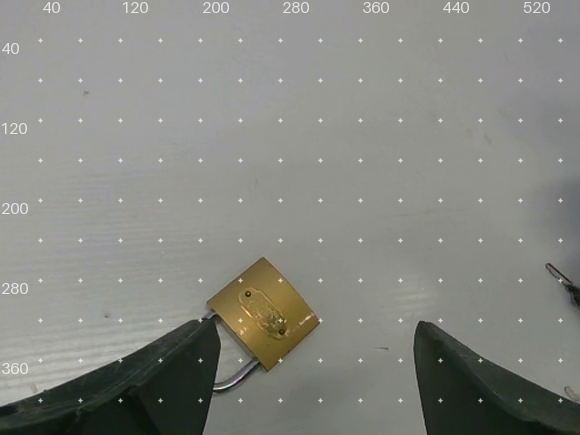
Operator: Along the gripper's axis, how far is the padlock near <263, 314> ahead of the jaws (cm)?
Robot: The padlock near <263, 314> is 5.0 centimetres ahead.
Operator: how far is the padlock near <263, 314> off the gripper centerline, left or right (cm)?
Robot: Maybe 2.9 centimetres left.
